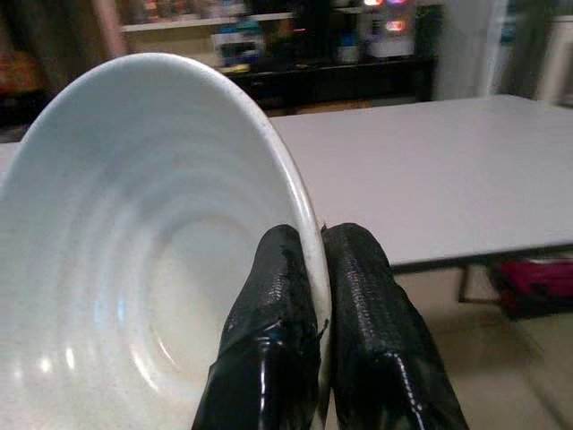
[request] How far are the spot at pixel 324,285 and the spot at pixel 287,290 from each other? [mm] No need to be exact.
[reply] 10
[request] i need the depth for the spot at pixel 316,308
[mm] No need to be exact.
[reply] 69
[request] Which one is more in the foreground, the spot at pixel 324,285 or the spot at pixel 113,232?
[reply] spot at pixel 324,285
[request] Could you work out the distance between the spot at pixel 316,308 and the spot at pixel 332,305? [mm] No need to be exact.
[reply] 4
